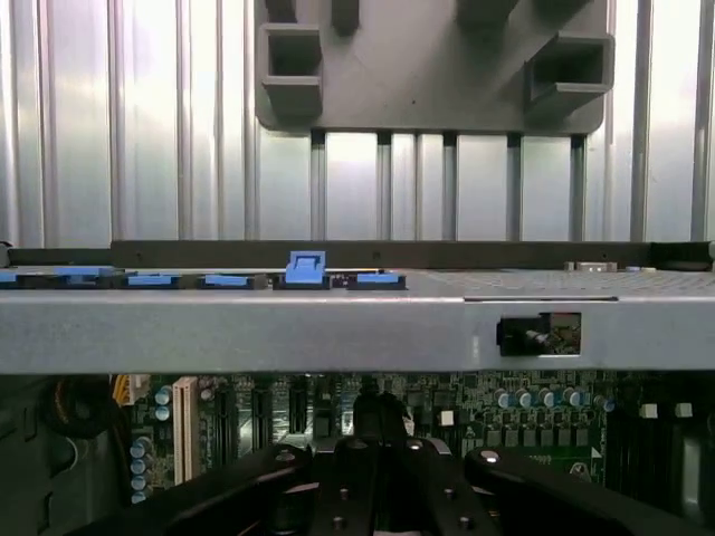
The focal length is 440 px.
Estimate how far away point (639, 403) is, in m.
0.250
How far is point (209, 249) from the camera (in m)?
0.248
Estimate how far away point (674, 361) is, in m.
0.100
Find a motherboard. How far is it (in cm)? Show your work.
Location: (194, 423)
Endpoints: (133, 439), (604, 419)
Size in the image = √((604 − 133)² + (439 − 419)²) = 471 px
Real size ≈ 27.1 cm
Distance = focal length × real size / size in the image = 440 × 27.1 / 471 = 25.3 cm
